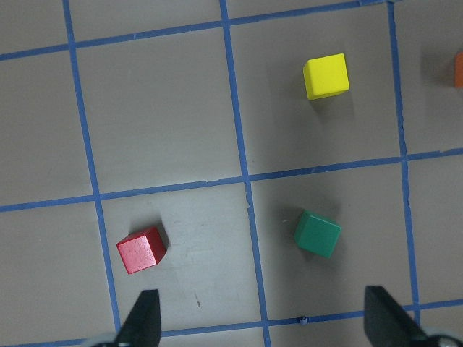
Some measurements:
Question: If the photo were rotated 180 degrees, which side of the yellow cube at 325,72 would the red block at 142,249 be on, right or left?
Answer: Right

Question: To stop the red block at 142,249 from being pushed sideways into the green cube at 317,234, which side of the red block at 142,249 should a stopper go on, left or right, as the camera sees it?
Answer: Right

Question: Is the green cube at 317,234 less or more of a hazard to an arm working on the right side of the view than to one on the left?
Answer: More

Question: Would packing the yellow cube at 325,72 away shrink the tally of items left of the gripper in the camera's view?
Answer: No

